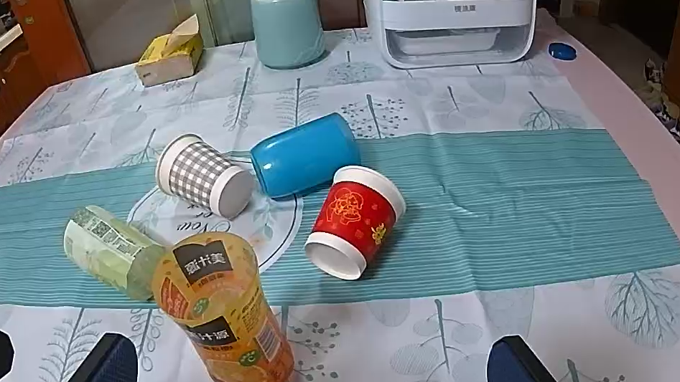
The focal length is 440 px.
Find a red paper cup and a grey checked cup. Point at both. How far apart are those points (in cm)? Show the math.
Red paper cup: at (355, 221), depth ≈ 42.9 cm
Grey checked cup: at (202, 178), depth ≈ 51.3 cm
Gap across the image ≈ 18.0 cm
Depth gap = 51.3 - 42.9 = 8.4 cm
Distance = sqrt(gap across the image^2 + depth gap^2) = sqrt(18.0^2 + 8.4^2) = 19.9 cm
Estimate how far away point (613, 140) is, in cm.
56.0
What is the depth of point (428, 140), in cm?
60.9
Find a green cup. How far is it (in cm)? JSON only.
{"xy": [111, 253], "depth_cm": 44.4}
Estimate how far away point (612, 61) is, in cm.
256.2
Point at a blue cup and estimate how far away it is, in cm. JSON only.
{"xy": [305, 154], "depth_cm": 52.9}
